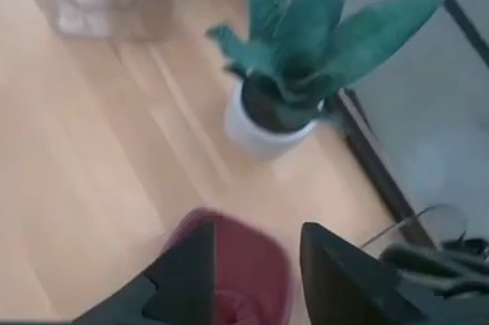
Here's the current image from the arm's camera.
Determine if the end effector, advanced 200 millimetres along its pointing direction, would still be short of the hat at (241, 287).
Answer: Yes.
